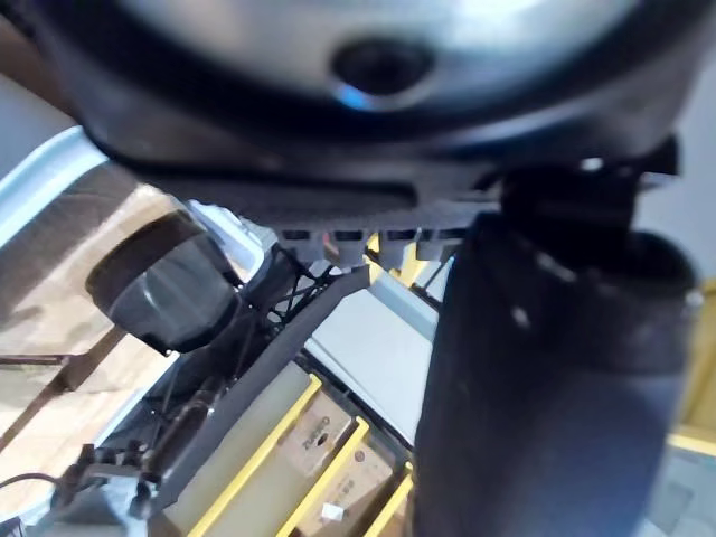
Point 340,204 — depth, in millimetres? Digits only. 67
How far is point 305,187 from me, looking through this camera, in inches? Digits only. 2.4
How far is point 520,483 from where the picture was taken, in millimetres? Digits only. 50
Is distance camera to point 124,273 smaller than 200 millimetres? no
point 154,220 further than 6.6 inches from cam yes
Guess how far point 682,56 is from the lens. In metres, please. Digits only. 0.041
